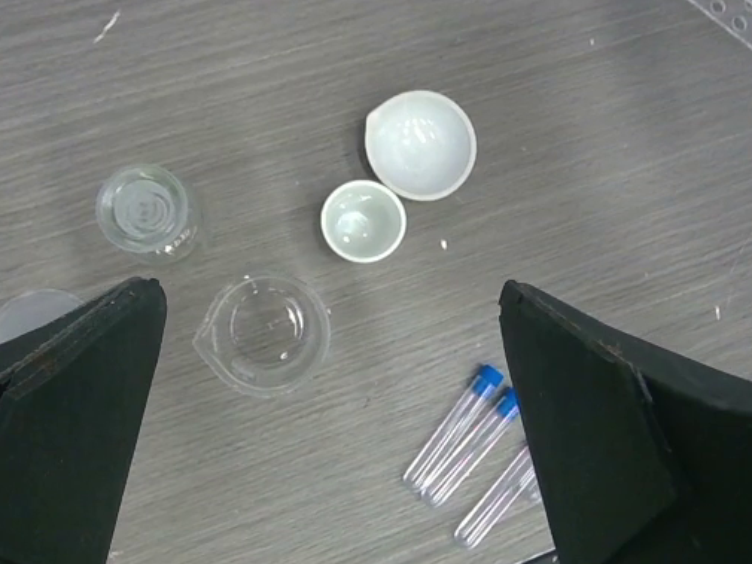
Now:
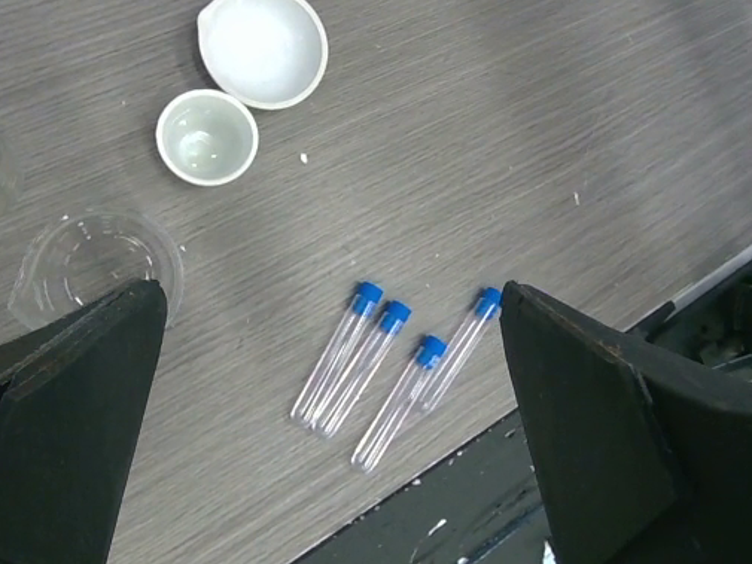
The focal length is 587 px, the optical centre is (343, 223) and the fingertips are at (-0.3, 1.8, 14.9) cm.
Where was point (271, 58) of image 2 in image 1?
[424, 156]
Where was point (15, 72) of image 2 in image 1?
[219, 151]
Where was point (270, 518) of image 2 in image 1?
out of view
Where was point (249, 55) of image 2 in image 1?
[405, 152]
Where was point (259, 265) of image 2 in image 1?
[393, 335]
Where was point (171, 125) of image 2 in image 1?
[334, 207]
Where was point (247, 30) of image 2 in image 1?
[407, 130]
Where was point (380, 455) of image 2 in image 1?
[483, 534]
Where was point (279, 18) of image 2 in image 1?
[435, 122]
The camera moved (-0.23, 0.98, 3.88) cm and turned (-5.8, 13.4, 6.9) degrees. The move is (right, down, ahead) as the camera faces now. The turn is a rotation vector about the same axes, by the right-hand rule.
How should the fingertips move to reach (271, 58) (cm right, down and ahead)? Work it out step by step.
Match in image 1: (424, 156)
Lens distortion: small
With the camera's turn undone = (424, 156) rotated by (5.8, -13.4, -6.9) degrees = (274, 94)
Disparity in y = 94 - 58 = 36 px
Pixels from centre = 94 - 223 = -129 px
Depth = (focal length · move down - pixels from centre · move ahead) / disparity = (587 · 0.98 - (-129) · 3.88) / 36 = (575.26 - (-500.52)) / 36 = 1075.78 / 36 = 29.9 cm
Right of the camera = (x - centre x) · depth / focal length = (271 - 343) · 29.9 / 587 = -3.7 cm
Down from the camera = (y - centre y) · depth / focal length = (58 - 223) · 29.9 / 587 = -8.4 cm
From the fingertips = (right, down, depth) - fingertips = (-3.7, -8.4, 29.9) - (-0.3, 1.8, 14.9) = (-3.4, -10.2, 15.0) cm
Between the fingers? no
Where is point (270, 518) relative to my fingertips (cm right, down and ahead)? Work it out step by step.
Match in image 1: out of view, so can't triangulate
Depth by eye ≈ 30.0 cm
Right of the camera = (x - centre x) · depth / focal length = (270 - 343) · 30.0 / 587 = -3.7 cm
Down from the camera = (y - centre y) · depth / focal length = (518 - 223) · 30.0 / 587 = 15.1 cm
From the fingertips = (right, down, depth) - fingertips = (-3.7, 15.1, 30.0) - (-0.3, 1.8, 14.9) = (-3.4, 13.3, 15.1) cm
Between the fingers? no
